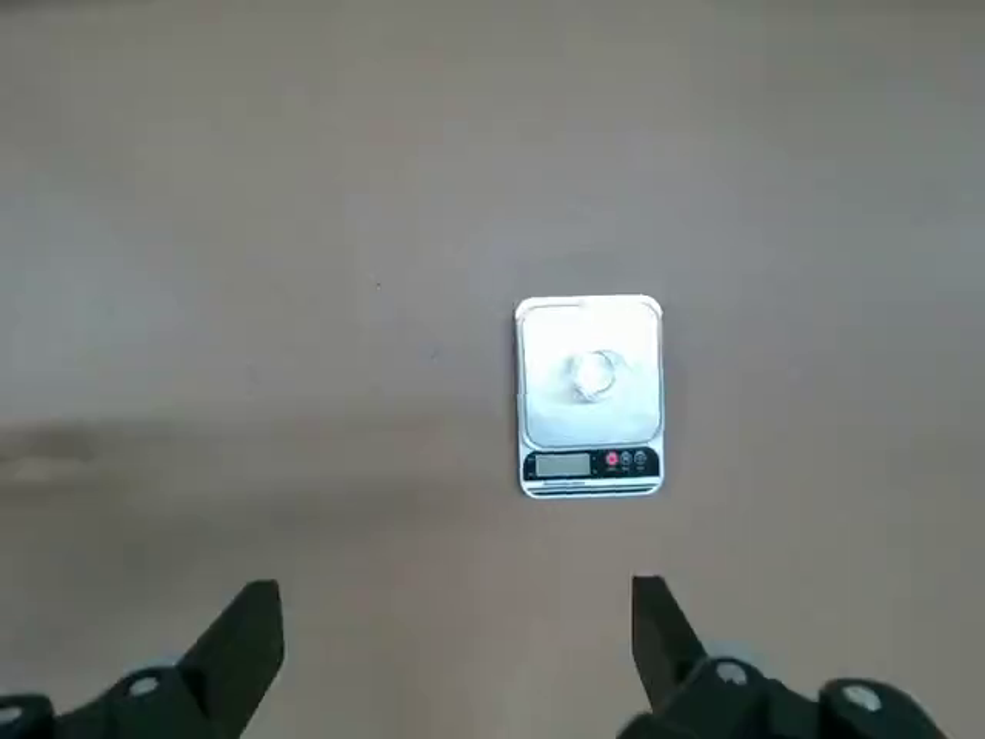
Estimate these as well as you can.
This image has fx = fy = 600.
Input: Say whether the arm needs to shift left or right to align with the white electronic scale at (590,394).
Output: Right
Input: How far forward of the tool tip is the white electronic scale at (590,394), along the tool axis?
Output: 434 millimeters
